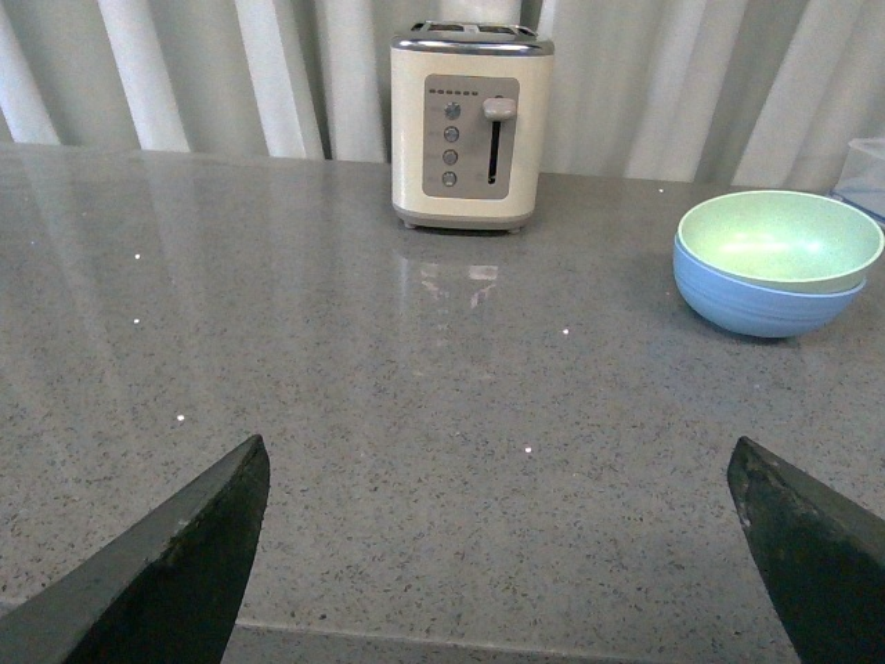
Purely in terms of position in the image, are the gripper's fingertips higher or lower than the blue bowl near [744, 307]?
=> lower
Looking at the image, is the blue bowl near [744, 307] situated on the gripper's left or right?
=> right
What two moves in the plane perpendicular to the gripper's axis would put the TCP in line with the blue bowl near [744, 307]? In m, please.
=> right: 0.201, then down: 0.101
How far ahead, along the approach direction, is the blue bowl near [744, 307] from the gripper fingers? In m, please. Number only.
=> 0.262
